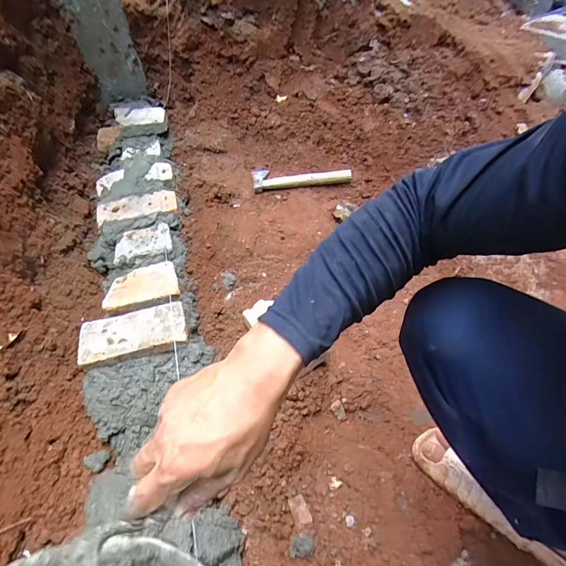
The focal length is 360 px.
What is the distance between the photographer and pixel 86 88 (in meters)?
1.24

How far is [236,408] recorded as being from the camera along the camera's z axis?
0.27 meters

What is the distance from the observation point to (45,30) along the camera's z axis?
1.08m

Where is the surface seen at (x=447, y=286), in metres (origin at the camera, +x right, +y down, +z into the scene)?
(0.175, 0.004, 0.379)

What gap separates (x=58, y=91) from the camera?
1115 millimetres

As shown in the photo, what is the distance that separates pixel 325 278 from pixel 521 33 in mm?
2171

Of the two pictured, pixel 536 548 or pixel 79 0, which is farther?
pixel 79 0

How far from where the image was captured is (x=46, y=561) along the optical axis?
32.9 cm

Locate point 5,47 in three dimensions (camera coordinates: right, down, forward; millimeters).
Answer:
(-681, -578, 873)

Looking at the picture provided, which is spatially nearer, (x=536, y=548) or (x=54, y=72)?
(x=536, y=548)

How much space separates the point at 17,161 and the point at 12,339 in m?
0.43

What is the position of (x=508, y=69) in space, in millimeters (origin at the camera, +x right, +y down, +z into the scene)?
(990, -940, 1562)

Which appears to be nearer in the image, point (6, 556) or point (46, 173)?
point (6, 556)

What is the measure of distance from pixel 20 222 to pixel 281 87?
960 mm

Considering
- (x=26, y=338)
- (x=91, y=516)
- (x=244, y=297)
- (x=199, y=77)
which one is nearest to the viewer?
(x=91, y=516)

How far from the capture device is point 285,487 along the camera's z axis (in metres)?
0.59

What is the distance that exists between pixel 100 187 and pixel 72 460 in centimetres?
77.3

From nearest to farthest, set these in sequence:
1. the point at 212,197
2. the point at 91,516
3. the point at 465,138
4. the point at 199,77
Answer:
the point at 91,516
the point at 212,197
the point at 199,77
the point at 465,138

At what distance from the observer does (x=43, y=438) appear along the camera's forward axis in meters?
0.65

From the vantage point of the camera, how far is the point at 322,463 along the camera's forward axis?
0.64 meters

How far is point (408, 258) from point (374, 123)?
1.19 metres

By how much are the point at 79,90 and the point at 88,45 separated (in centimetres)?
14.7

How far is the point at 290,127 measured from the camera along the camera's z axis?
121.2 cm
